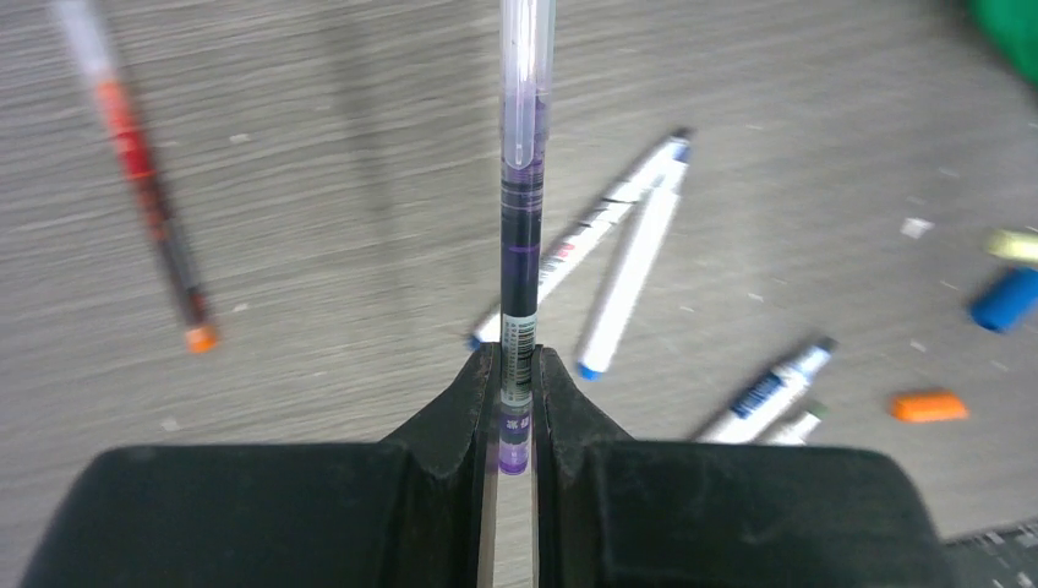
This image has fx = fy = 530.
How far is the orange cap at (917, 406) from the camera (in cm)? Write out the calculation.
Physical span ≈ 3.5 cm
Endpoints: (890, 409), (963, 403)
Apparent span = √((963 − 890)² + (409 − 403)²) = 73 px
Distance = focal length × physical span / apparent span = 530 × 3.5 / 73 = 25.4 cm
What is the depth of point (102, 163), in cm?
21.4
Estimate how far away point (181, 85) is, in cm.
20.9
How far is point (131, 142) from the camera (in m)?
0.206
